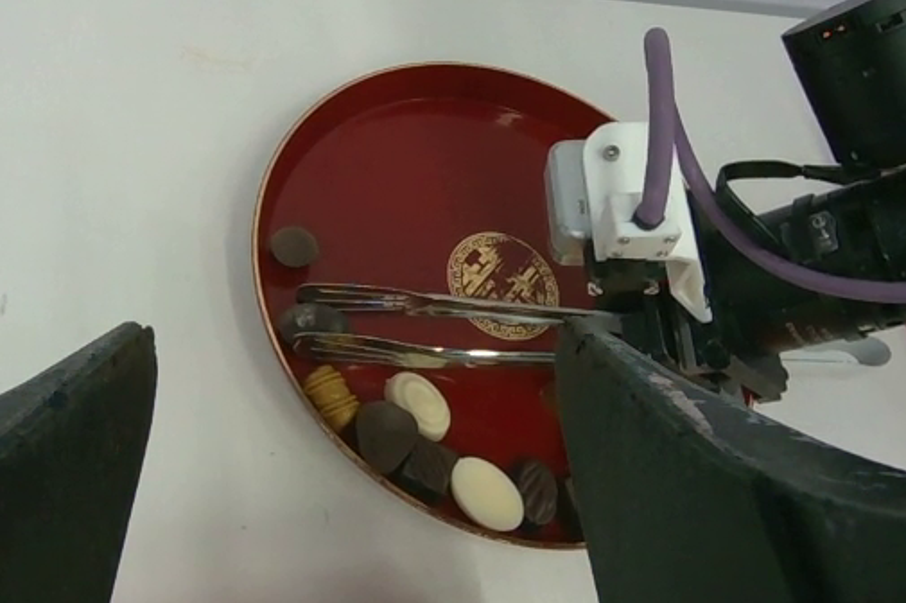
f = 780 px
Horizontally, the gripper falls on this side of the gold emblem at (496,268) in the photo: left
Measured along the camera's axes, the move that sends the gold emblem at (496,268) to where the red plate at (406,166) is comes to 0.052 m left, 0.062 m up and 0.020 m forward.
